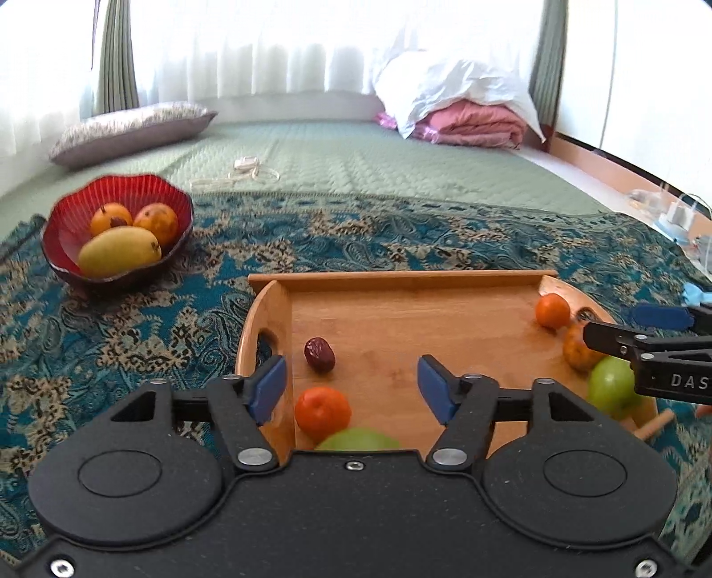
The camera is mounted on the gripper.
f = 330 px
* **point <79, 178>-to-point <265, 57> depth gap (meters):** 0.515
* **point <227, 360>-to-point <546, 278> depth gap (meters):** 0.119
* **point <84, 287>-to-point <612, 282> depth gap (meters):** 0.137
* **sensor-to-point <263, 200> distance (meters):** 0.553
* **point <79, 178> ↔ point <612, 282> distance (meters):** 1.364
* **range point <84, 287> to point <263, 200> (meters):** 0.341
